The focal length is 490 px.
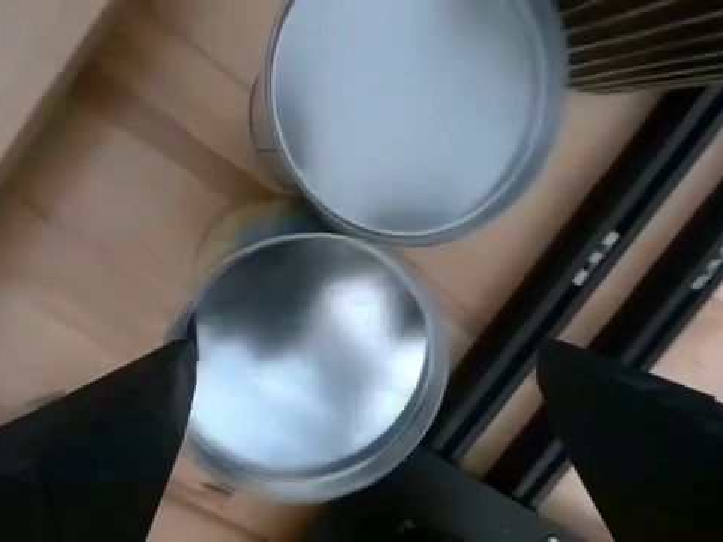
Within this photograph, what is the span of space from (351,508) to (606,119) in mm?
209

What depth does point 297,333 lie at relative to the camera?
4.49 inches

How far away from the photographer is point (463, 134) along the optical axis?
0.112 m

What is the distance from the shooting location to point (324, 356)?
117 millimetres

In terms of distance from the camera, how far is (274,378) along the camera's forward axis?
115mm

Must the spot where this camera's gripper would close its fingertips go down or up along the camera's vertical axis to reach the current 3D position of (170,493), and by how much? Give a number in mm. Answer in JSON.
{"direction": "down", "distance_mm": 82}

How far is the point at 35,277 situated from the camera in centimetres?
18.1

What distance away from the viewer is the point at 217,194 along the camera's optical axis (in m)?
0.192

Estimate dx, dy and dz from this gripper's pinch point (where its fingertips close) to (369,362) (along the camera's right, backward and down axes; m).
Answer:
(-0.001, -0.010, 0.003)

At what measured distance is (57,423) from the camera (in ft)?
0.209

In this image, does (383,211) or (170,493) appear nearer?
(383,211)

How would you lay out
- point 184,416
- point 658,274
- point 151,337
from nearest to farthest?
point 184,416, point 151,337, point 658,274

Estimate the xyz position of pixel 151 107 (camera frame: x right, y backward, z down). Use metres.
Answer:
(-0.080, -0.179, -0.062)

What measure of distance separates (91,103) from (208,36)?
50 millimetres

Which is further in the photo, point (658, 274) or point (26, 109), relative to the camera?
point (658, 274)

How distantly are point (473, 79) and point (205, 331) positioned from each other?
8.3cm

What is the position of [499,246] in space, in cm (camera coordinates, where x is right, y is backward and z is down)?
(6.2, -22.7, -1.1)

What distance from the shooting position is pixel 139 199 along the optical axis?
18.5 cm

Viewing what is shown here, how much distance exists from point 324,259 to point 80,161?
0.406 ft

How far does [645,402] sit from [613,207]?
161mm

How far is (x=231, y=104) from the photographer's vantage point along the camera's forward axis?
186 mm

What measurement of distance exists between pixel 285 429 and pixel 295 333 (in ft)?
0.081

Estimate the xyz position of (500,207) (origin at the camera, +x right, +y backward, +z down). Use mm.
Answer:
(33, -119, -15)

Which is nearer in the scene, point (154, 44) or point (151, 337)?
point (154, 44)

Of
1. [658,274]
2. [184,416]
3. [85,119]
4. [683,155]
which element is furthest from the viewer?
[658,274]

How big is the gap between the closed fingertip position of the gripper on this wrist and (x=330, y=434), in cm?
2.6

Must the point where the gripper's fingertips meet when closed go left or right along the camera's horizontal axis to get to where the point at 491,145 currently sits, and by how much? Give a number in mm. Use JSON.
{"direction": "right", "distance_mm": 27}
